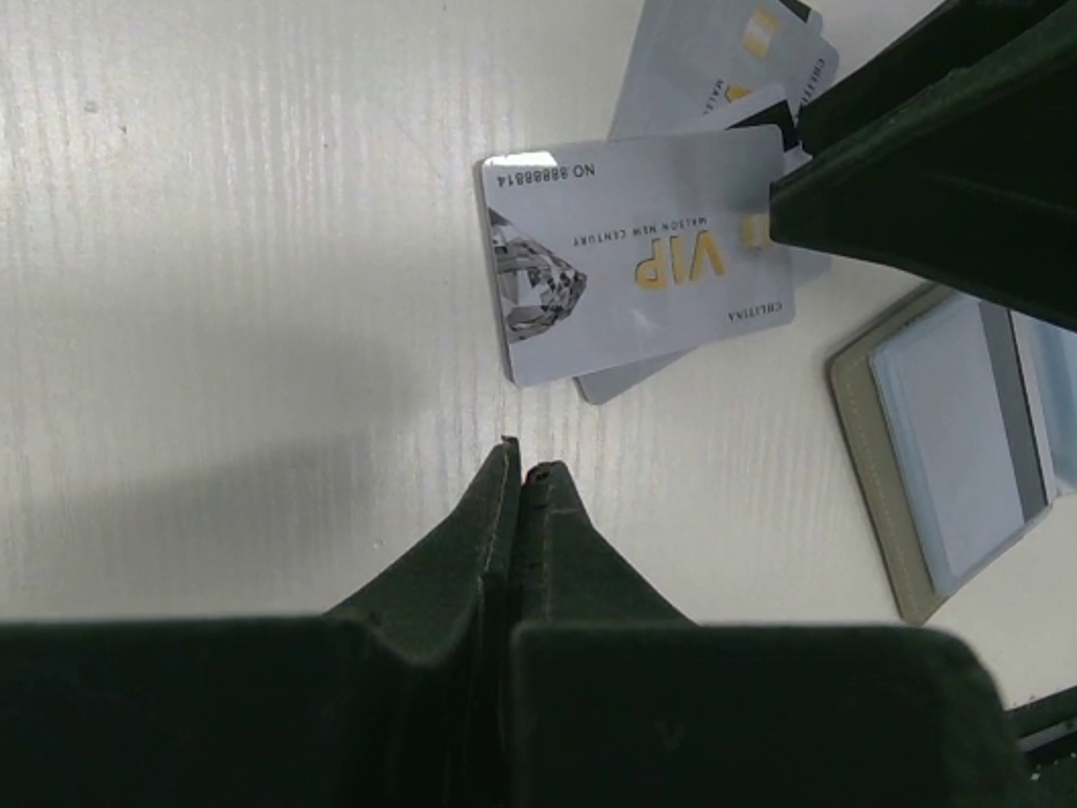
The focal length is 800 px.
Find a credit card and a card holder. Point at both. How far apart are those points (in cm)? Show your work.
Credit card: at (621, 257), depth ≈ 19.9 cm
Card holder: at (980, 414), depth ≈ 25.2 cm
Difference across the image ≈ 12.5 cm
Depth difference = 25.2 - 19.9 = 5.3 cm
Total distance = √(difference across the image² + depth difference²) = √(12.5² + 5.3²) = 13.6 cm
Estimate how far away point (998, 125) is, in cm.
14.4
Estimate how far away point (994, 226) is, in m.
0.16
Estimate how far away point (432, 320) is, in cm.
18.0
